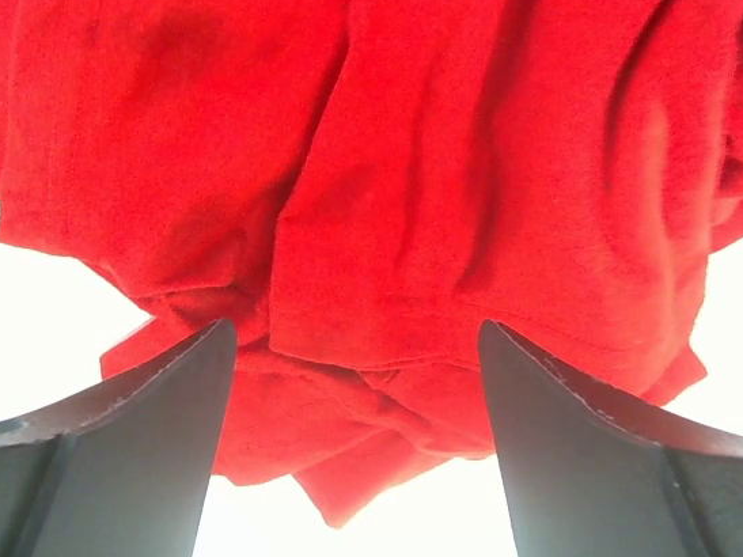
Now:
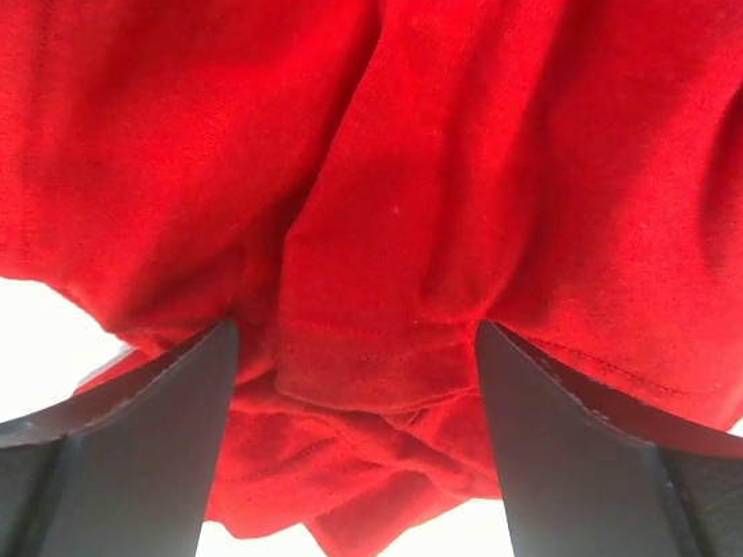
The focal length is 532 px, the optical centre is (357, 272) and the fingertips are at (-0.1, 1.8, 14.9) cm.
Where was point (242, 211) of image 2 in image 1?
[241, 197]
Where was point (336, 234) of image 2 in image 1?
[315, 215]
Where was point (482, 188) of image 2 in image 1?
[441, 179]
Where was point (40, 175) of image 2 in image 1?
[79, 170]
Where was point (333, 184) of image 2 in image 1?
[316, 174]
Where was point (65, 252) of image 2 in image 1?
[98, 233]
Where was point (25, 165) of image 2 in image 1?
[68, 161]
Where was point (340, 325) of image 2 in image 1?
[324, 295]
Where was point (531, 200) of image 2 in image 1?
[482, 189]
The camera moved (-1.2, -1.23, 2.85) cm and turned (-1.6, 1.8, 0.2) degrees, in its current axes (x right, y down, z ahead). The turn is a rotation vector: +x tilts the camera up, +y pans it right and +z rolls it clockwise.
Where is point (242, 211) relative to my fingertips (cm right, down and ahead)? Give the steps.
In image 1: (241, 197)
Lens distortion: small
Corrected for the turn = (241, 197) rotated by (1.6, -1.8, -0.2) degrees = (223, 182)
Shift in y = 182 − 211 = -29 px
Pixels from centre = 182 − 272 = -90 px
Depth = (focal length × move down − pixels from centre × move ahead) ÷ shift = (532 × (-1.23) − (-90) × 2.85) ÷ (-29) = (-654.36 − (-256.5)) ÷ (-29) = -397.86 ÷ (-29) = 13.7 cm
Right of the camera = (x − centre x) × depth ÷ focal length = (242 − 357) × 13.7 ÷ 532 = -3.0 cm
Down from the camera = (y − centre y) × depth ÷ focal length = (211 − 272) × 13.7 ÷ 532 = -1.6 cm
From the fingertips = (right, down, depth) − fingertips = (-3.0, -1.6, 13.7) − (-0.1, 1.8, 14.9) = (-2.9, -3.4, -1.2) cm
Is that point where the fingertips would close? no
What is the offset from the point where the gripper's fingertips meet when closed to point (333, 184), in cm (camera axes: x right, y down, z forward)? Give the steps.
In image 1: (316, 174)
Lens distortion: small
Corrected for the turn = (316, 174) rotated by (1.6, -1.8, -0.2) degrees = (298, 158)
Shift in x = 298 − 333 = -35 px
Pixels from centre = 298 − 357 = -59 px
Depth = (focal length × move right − pixels from centre × move ahead) ÷ shift = (532 × (-1.2) − (-59) × 2.85) ÷ (-35) = (-638.4 − (-168.15)) ÷ (-35) = -470.25 ÷ (-35) = 13.4 cm
Right of the camera = (x − centre x) × depth ÷ focal length = (333 − 357) × 13.4 ÷ 532 = -0.6 cm
Down from the camera = (y − centre y) × depth ÷ focal length = (184 − 272) × 13.4 ÷ 532 = -2.2 cm
From the fingertips = (right, down, depth) − fingertips = (-0.6, -2.2, 13.4) − (-0.1, 1.8, 14.9) = (-0.5, -4.0, -1.5) cm
Is that point where the fingertips would close? no
